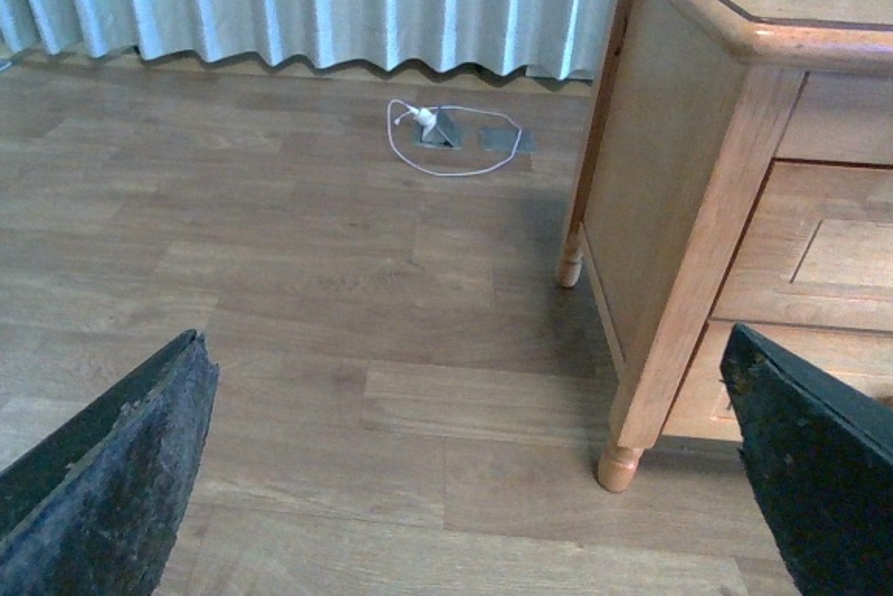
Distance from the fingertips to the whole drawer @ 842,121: 43.0 cm.
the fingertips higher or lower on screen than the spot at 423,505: Higher.
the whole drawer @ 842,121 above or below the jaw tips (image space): Above.
